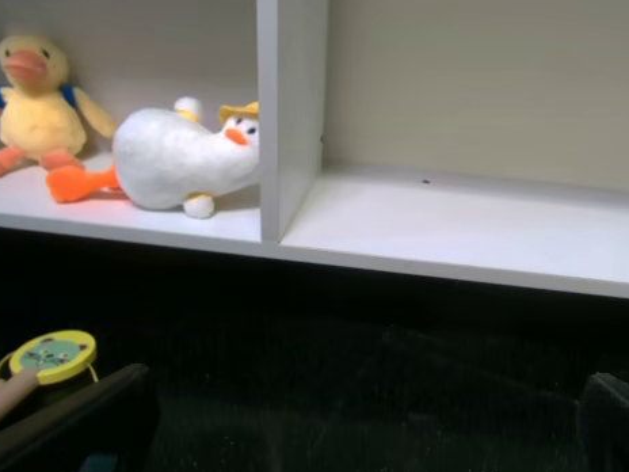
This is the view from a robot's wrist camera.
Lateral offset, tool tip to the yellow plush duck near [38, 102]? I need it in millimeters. 309 mm left.
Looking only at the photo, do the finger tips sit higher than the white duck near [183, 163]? No.
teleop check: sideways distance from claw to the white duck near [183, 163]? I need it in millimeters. 145 mm left.
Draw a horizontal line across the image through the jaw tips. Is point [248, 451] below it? Yes.
